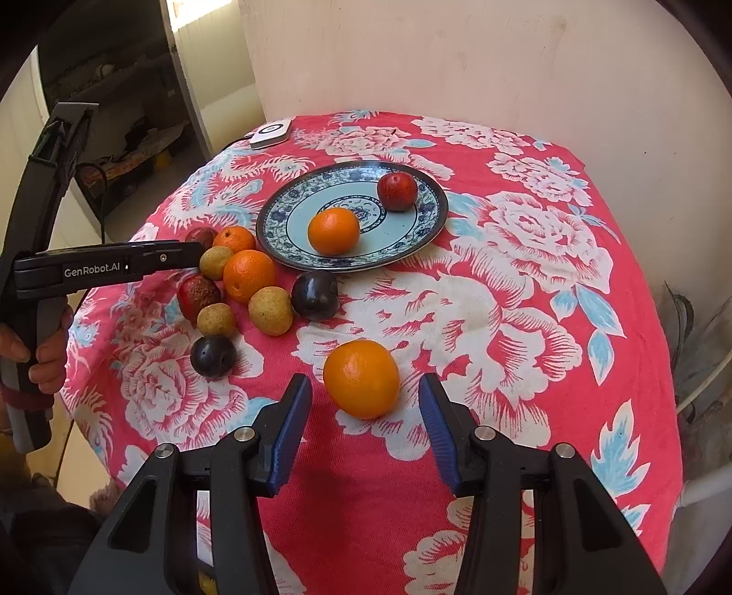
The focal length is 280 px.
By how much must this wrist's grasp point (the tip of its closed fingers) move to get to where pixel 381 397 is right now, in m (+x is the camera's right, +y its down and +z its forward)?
(0.005, 0.000, -0.019)

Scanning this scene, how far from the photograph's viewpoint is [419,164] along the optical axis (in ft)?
0.895

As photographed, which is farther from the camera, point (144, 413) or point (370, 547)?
point (144, 413)

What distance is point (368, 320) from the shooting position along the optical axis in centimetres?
15.9

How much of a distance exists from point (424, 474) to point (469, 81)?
1.572 feet

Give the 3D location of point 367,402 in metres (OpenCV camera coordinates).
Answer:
(0.000, 0.038, 0.109)

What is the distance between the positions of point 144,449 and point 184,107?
3.171 meters

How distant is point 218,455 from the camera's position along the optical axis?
0.063 meters

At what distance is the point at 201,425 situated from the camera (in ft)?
0.410

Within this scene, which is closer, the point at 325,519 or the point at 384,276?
the point at 325,519

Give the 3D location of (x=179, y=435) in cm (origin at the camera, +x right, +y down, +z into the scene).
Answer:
(-10.6, 7.1, 12.1)

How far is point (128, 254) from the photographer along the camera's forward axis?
0.106 m

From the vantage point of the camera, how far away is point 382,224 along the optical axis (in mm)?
204

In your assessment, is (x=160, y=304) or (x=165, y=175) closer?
(x=160, y=304)

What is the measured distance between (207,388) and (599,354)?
236 millimetres

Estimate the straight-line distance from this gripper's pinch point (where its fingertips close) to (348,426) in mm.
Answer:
22

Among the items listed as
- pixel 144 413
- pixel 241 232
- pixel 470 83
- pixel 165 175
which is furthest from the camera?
pixel 165 175

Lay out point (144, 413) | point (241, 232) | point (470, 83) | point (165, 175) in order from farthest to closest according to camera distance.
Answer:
point (165, 175) → point (470, 83) → point (241, 232) → point (144, 413)

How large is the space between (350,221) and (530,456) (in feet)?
0.510

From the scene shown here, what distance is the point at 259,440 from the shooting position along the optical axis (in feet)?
0.239

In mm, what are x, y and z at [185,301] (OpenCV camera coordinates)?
(-115, -4, 153)

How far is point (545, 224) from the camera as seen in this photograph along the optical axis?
0.656 ft

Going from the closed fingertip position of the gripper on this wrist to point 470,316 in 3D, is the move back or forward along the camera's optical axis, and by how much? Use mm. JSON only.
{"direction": "forward", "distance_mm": 24}

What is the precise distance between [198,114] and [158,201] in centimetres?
96.6

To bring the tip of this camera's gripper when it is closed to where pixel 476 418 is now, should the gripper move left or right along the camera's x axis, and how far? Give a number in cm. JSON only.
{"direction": "right", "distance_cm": 5.1}

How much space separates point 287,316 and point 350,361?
0.053 meters

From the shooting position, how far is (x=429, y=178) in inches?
8.63
